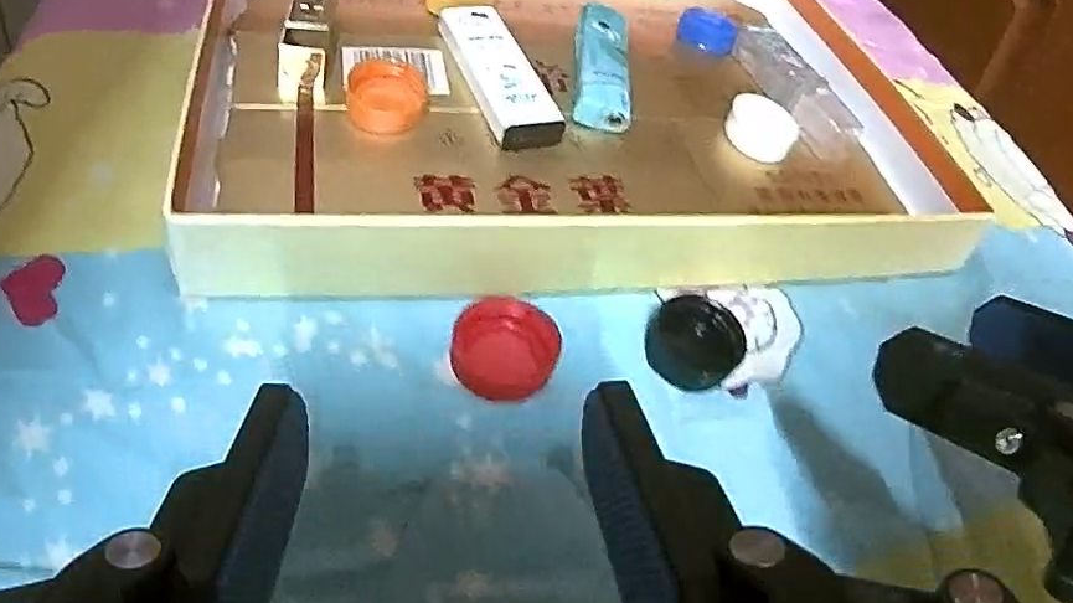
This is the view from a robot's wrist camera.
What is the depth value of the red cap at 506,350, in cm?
Approximately 20.2 centimeters
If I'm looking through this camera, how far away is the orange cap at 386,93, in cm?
Approximately 27.3 centimeters
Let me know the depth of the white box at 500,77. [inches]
Approximately 11.2 inches
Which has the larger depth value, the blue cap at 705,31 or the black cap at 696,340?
The blue cap
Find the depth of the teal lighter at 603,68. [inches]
Approximately 11.7 inches
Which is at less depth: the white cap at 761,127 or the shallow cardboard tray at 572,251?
The shallow cardboard tray
